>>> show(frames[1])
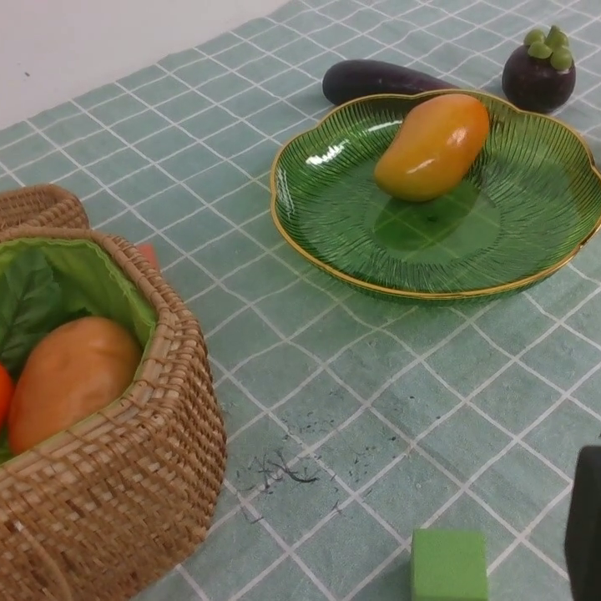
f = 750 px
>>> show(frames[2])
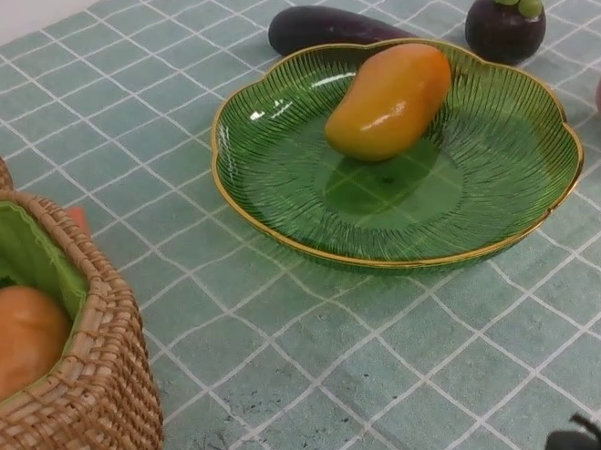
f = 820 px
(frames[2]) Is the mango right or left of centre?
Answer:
right
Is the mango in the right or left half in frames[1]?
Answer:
right
